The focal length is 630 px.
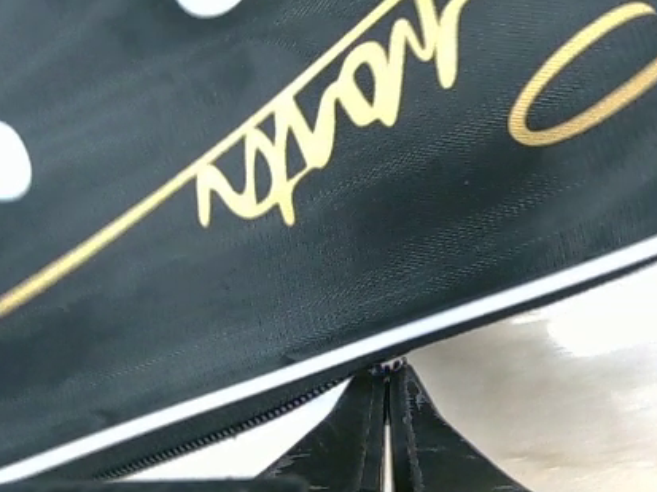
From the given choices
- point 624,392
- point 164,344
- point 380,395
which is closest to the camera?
point 380,395

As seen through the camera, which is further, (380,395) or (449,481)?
(380,395)

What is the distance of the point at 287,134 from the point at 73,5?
0.206ft

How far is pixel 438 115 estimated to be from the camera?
0.142 metres

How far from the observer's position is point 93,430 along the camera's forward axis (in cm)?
18.0

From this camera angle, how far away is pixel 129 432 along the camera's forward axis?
17.7 cm

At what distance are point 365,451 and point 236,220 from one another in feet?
0.280

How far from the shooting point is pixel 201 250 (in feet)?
0.543

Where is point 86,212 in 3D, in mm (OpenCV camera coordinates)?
(-64, -8, 174)

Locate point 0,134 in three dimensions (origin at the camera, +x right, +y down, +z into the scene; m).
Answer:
(-0.086, -0.029, 0.178)

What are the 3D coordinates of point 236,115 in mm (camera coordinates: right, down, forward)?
(-22, -31, 158)

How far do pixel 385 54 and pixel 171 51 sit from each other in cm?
5.3

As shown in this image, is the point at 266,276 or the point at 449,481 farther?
the point at 266,276

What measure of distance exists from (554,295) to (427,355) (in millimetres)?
39

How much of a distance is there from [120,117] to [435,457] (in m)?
0.123

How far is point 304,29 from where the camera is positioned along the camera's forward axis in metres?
0.149

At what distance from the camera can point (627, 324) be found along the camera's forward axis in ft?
0.491

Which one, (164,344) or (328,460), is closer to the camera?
(328,460)

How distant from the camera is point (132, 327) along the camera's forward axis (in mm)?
174

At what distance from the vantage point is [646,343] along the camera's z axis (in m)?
0.149

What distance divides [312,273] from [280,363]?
0.026 metres

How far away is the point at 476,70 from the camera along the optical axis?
5.46 inches

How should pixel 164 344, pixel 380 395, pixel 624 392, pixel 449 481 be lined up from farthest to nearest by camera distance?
pixel 164 344 > pixel 624 392 > pixel 380 395 > pixel 449 481
